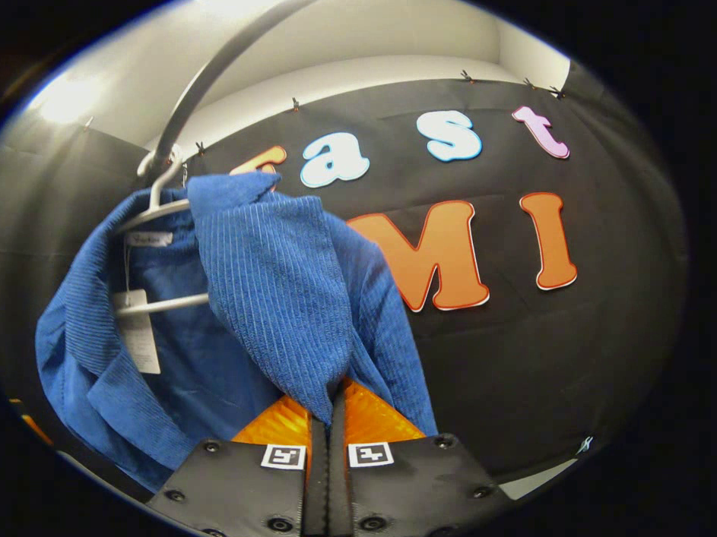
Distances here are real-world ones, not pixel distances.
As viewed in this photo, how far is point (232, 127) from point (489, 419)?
1963mm

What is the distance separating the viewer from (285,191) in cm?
76.8

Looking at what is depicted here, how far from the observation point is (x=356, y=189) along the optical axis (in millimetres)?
696

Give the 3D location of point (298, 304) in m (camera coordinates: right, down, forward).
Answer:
(-0.031, 0.022, 0.125)

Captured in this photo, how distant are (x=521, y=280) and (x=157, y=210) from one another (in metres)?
0.741

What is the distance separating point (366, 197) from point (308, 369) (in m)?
0.647

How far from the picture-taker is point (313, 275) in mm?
135

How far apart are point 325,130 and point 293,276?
0.861m

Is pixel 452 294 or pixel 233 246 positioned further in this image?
pixel 452 294

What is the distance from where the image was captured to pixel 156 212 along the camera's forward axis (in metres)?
0.156

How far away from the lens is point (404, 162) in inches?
26.09

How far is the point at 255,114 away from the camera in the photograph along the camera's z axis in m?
1.066

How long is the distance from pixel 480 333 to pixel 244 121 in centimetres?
160.7

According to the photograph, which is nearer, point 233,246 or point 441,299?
point 233,246

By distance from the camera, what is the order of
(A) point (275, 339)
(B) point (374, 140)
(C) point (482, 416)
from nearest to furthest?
(A) point (275, 339) → (C) point (482, 416) → (B) point (374, 140)

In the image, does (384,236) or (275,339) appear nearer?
(275,339)

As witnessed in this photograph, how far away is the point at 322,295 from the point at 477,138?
2.594ft

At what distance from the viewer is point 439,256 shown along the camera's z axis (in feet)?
2.028

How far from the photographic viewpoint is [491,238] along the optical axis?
582 mm

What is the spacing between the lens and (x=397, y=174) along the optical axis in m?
0.665

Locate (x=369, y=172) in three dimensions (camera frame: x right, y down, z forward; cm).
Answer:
(4.0, -33.1, 69.0)

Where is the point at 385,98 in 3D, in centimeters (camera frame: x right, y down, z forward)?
(13.5, -72.9, 70.9)

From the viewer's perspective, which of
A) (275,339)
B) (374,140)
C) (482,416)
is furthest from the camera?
(374,140)
